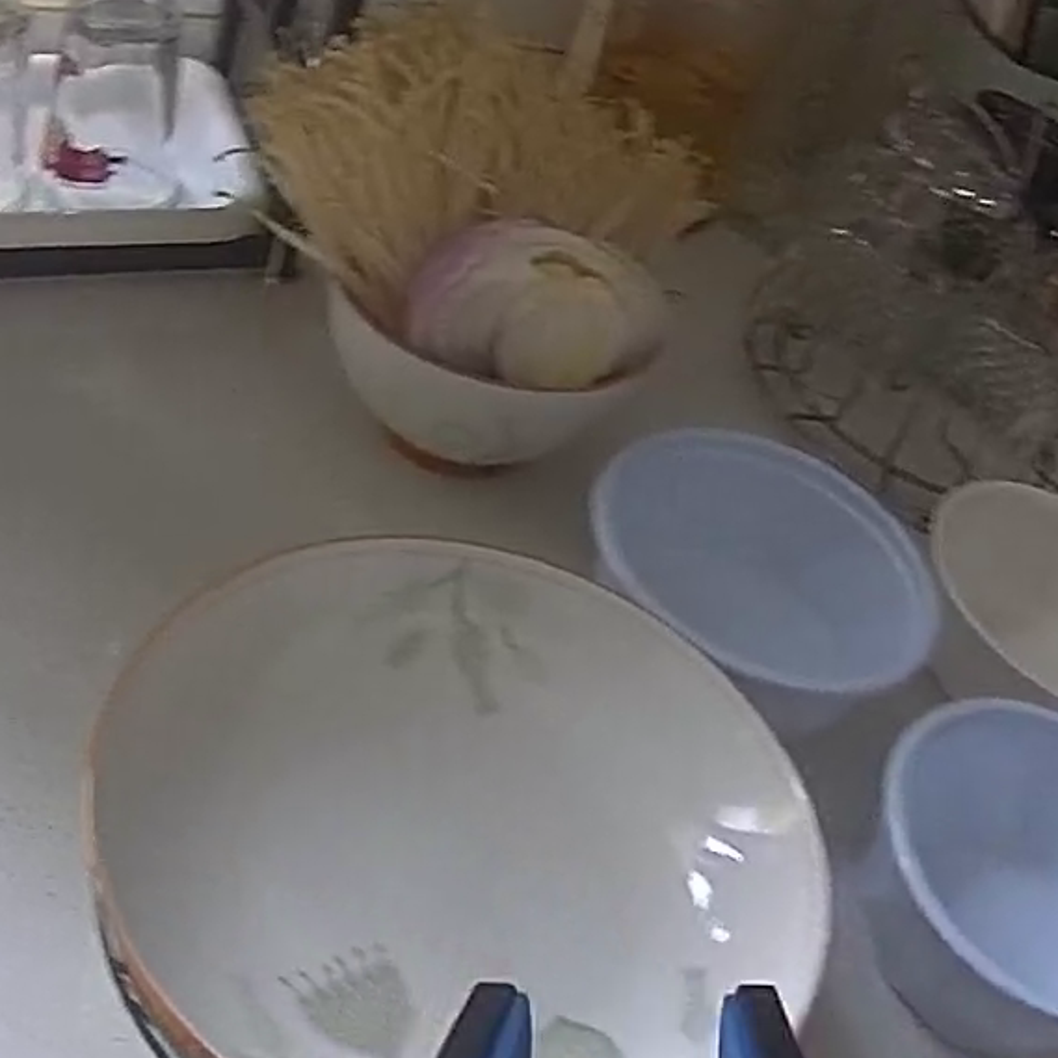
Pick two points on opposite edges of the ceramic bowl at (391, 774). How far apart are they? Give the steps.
True size ≈ 18.6 cm
Edge pixels: (91, 739), (821, 972)
Size in the image = sqrt((821 - 91)^2 + (972 - 739)^2) = 766 px
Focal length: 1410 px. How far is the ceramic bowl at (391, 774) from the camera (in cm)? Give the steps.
Depth = focal length * true size / size in the image = 1410 * 18.6 / 766 = 34.2 cm
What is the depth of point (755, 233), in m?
0.697
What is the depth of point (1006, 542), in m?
0.535
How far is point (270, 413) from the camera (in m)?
0.490
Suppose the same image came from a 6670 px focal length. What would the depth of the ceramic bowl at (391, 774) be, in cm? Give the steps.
Depth = focal length * true size / size in the image = 6670 * 18.6 / 766 = 162.0 cm
